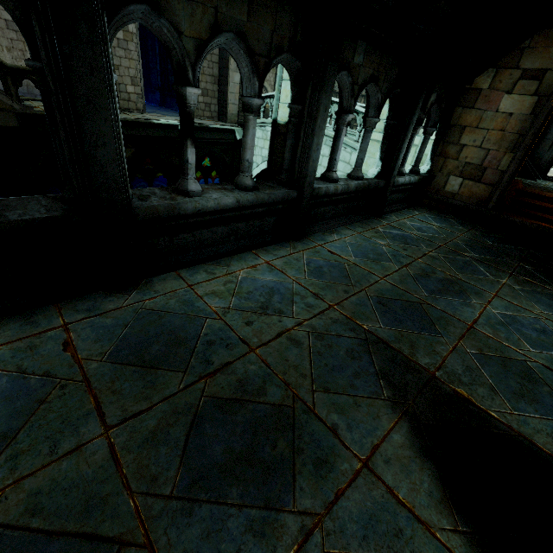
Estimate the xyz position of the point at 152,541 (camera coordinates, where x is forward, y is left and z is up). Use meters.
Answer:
(1.58, 0.71, -1.52)

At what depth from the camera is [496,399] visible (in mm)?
2787

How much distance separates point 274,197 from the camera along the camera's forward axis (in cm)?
455

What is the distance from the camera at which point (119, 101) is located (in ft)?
43.9

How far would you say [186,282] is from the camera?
3746mm

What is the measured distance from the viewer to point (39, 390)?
2.22 m

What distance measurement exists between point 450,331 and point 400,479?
7.36 feet

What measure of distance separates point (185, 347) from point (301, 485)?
5.18 feet

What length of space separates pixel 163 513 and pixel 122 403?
0.89m

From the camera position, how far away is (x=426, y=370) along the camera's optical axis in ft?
9.82

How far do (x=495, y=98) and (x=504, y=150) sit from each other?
4.59 ft

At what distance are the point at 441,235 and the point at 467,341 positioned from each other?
4.21 metres

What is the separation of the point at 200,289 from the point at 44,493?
233 cm

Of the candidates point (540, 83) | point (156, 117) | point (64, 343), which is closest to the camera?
point (64, 343)

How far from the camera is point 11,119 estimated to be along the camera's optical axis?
921 centimetres

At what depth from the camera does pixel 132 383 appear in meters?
2.39

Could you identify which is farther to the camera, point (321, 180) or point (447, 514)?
point (321, 180)

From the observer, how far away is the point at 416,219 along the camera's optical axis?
7812 mm

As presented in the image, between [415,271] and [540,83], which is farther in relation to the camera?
[540,83]

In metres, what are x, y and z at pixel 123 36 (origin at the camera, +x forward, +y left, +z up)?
(12.39, 6.83, 10.74)

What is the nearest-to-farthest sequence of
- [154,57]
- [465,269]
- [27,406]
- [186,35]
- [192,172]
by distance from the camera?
[27,406] → [186,35] → [192,172] → [465,269] → [154,57]

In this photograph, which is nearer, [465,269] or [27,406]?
[27,406]

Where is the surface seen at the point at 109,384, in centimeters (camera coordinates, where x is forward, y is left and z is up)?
(235, 142, -92)
